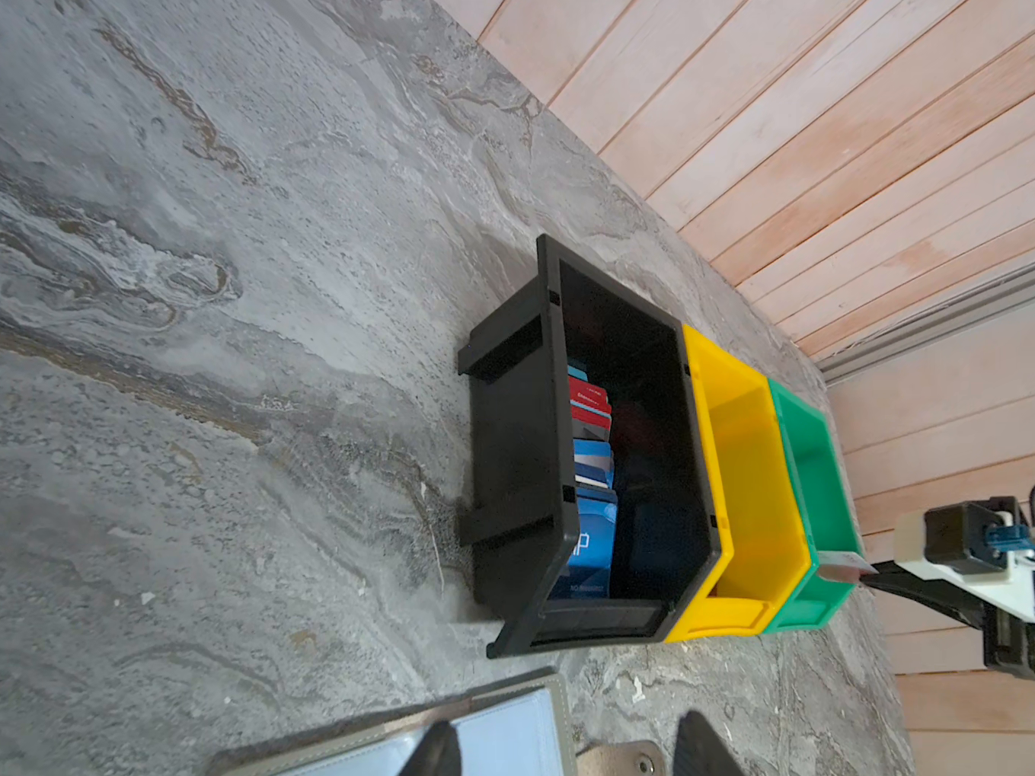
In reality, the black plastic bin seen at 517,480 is 0.130 m wide.
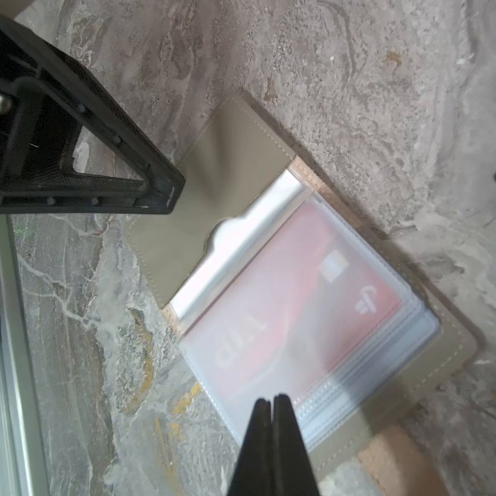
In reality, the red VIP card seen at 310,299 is 0.054 m wide.
